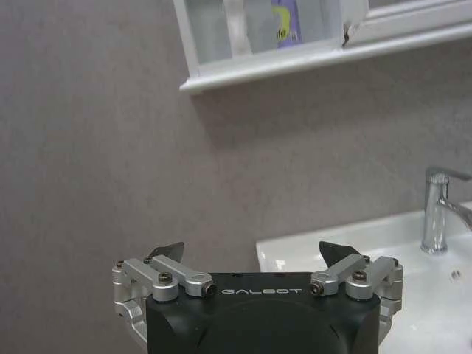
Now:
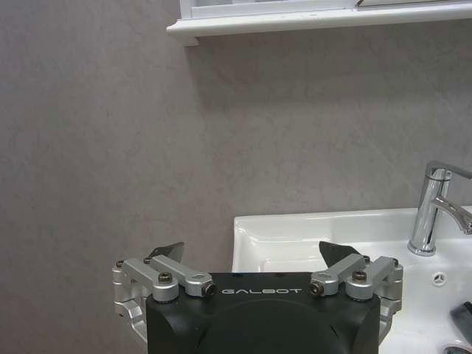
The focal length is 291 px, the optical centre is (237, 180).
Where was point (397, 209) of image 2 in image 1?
[405, 215]
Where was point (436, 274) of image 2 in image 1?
[452, 271]
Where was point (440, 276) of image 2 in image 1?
[456, 273]
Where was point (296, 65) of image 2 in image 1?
[294, 98]
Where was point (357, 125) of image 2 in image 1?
[356, 143]
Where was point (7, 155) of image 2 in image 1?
[39, 213]
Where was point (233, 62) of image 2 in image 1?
[236, 103]
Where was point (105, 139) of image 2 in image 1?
[127, 187]
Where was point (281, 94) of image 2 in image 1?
[283, 125]
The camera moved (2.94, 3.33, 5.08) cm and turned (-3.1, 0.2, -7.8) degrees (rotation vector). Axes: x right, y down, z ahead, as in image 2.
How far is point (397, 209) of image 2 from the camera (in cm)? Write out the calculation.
Match in image 1: (405, 215)
Lens distortion: small
Without the rotation = (405, 215) rotated by (3.1, -0.2, 7.8) degrees = (397, 221)
Parallax in y = 221 - 209 = 12 px
Pixels from centre = 221 - 180 = 41 px
Depth = (focal length · move down - pixels from centre · move ahead) / parallax = (291 · 3.33 - 41 · 5.08) / 12 = (969.03 - 208.28) / 12 = 760.75 / 12 = 63.4 cm
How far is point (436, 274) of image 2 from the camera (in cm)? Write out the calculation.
Match in image 1: (452, 271)
Lens distortion: small
Without the rotation = (452, 271) rotated by (3.1, -0.2, 7.8) degrees = (434, 281)
Parallax in y = 281 - 274 = 7 px, too small to triangulate
Depth ≈ 55.6 cm
